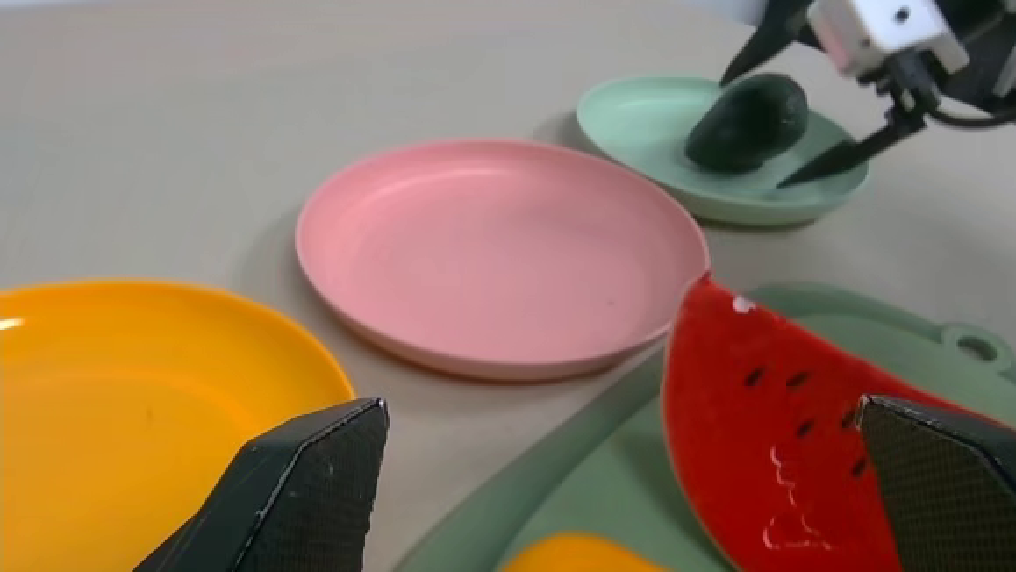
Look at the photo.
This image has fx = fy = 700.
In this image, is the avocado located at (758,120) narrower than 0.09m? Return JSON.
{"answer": true}
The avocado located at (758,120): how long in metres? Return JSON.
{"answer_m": 0.075}
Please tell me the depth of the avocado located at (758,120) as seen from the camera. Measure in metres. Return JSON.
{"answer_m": 0.406}
